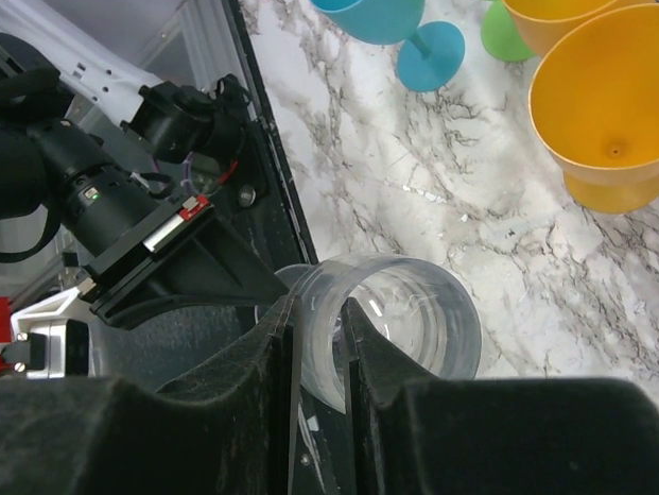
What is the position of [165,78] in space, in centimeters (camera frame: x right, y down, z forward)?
(-27.9, -28.7, 70.7)

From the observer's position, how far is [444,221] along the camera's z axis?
0.418 meters

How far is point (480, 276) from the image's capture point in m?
0.393

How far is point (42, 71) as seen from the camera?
11.42 inches

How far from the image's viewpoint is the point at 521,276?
37.3 centimetres

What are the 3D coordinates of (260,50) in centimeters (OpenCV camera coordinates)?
(-9.7, -27.6, 58.4)

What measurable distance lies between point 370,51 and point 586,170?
340 mm

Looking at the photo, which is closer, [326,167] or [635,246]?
[635,246]

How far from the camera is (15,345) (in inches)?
9.96

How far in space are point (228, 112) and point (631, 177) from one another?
0.494 meters

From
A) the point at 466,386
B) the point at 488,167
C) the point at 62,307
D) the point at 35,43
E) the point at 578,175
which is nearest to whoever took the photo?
the point at 466,386

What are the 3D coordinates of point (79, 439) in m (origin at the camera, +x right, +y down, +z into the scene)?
(-0.019, 0.014, 0.031)

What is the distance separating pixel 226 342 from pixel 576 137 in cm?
47.5

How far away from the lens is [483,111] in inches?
15.89

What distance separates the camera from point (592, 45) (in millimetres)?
226

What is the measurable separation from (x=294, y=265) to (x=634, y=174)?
1.226 ft

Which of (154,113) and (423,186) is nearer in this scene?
(423,186)

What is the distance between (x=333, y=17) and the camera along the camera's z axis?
31.4cm

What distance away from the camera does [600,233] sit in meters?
0.341

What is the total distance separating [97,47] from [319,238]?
1.049ft

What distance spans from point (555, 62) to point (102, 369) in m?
0.812

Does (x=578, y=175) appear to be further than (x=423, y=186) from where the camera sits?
No

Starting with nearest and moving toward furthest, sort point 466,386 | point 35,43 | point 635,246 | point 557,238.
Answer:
point 466,386 → point 635,246 → point 557,238 → point 35,43
